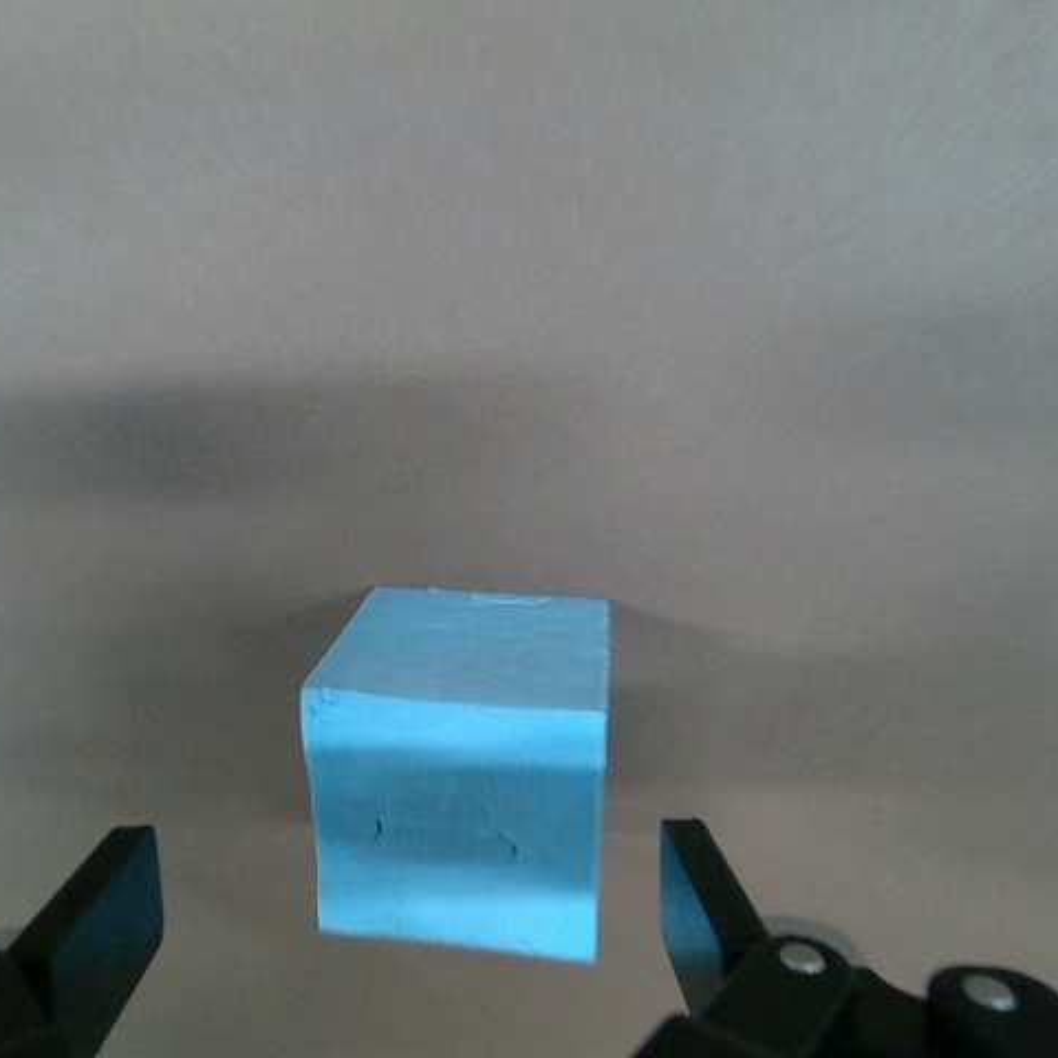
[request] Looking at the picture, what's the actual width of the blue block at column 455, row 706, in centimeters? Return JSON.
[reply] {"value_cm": 5.5}
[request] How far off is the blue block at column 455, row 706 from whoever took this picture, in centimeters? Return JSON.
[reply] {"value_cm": 15.3}
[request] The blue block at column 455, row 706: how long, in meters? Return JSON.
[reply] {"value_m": 0.079}
